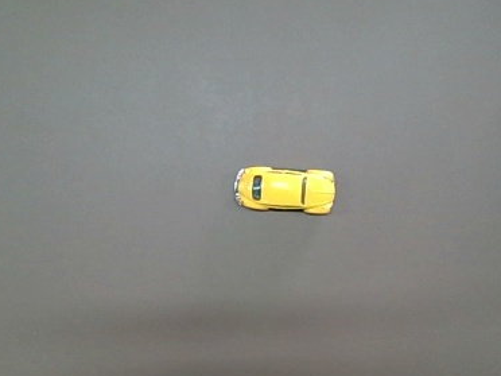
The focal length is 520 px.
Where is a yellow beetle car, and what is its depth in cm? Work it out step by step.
Location: (261, 189)
Opposite edges: (234, 186), (334, 193)
Span in the image = √((334 - 234)² + (193 - 186)²) = 100 px
Physical span ≈ 10.8 cm
Distance = focal length × physical span / span in the image = 520 × 10.8 / 100 = 56.2 cm
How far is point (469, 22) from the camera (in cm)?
57.2
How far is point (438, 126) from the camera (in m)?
0.585
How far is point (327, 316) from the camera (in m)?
0.607
